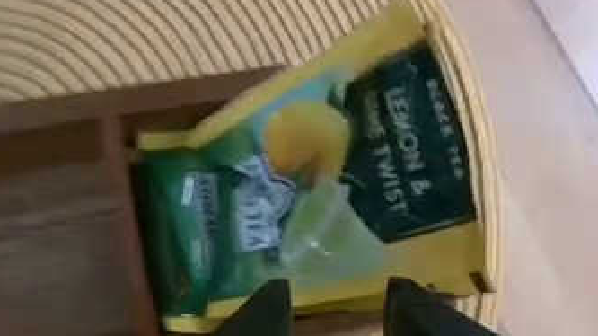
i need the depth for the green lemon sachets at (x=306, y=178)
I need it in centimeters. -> 16.5
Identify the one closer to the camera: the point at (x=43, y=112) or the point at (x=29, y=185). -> point at (x=43, y=112)
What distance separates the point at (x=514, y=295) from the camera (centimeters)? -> 22.8
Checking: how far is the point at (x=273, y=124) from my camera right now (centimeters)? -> 16.8
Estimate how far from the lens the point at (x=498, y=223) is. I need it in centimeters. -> 23.2
